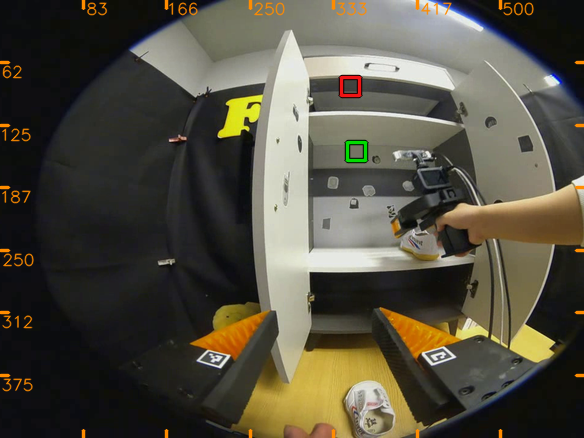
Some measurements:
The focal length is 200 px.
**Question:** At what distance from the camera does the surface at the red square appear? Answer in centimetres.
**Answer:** It's roughly 48.2 cm from the lens.

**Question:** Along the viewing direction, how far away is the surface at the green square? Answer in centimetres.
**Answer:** It's about 67.8 cm away.

